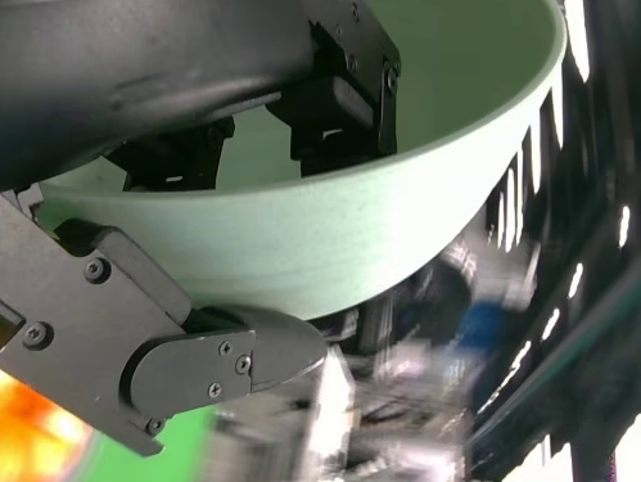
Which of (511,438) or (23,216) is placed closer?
(23,216)

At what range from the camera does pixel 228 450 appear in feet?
10.764

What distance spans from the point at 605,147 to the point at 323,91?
520.0 centimetres

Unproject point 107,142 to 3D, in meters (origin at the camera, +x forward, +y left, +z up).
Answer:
(0.063, 0.027, 0.012)

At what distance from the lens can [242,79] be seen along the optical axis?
72 millimetres

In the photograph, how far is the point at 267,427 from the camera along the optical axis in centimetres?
336.4

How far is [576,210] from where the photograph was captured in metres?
5.054

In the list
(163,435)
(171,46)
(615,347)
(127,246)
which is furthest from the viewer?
(615,347)

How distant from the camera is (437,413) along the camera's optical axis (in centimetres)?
515.9

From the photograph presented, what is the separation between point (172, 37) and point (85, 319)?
0.046m

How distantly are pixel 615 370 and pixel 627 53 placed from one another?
2.728 m

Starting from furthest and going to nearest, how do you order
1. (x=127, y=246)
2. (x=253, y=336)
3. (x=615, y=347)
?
(x=615, y=347) > (x=253, y=336) > (x=127, y=246)

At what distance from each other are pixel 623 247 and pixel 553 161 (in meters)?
1.244

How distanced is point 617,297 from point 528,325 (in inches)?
39.20

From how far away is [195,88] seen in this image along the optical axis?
0.067m

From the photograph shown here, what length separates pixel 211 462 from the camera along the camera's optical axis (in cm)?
324.3

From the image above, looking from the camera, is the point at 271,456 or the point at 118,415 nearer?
the point at 118,415

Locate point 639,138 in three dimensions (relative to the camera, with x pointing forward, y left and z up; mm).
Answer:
(4067, -2628, 846)

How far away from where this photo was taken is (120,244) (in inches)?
3.39

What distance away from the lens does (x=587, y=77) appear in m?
4.665

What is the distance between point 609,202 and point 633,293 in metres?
0.856

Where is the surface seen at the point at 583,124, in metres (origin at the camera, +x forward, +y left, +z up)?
(4.852, -2.583, 1.146)

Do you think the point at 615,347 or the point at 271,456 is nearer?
the point at 271,456
